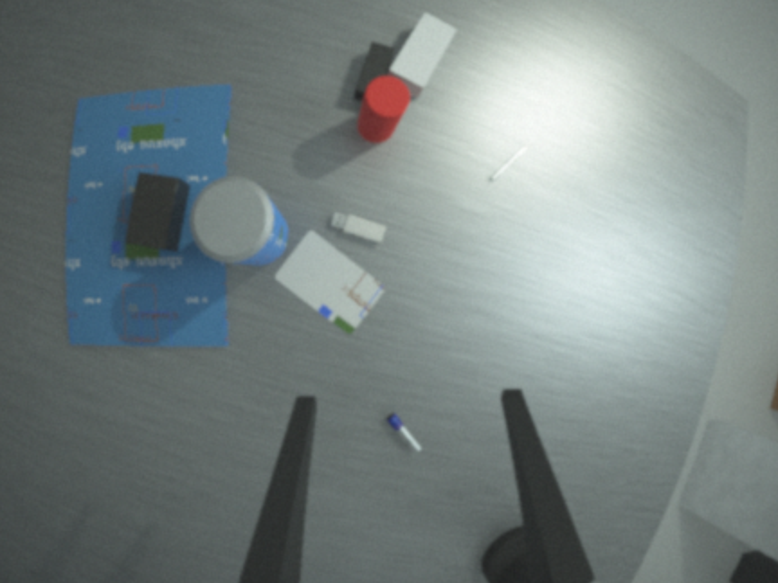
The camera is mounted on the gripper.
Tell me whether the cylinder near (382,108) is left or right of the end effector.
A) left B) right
A
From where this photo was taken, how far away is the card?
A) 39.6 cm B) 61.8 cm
A
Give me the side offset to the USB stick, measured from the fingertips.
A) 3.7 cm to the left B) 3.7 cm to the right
A
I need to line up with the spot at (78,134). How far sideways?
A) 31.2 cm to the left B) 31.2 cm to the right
A
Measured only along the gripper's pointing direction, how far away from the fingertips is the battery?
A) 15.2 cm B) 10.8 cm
A
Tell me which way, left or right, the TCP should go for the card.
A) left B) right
A
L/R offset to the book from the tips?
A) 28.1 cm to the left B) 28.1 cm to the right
A
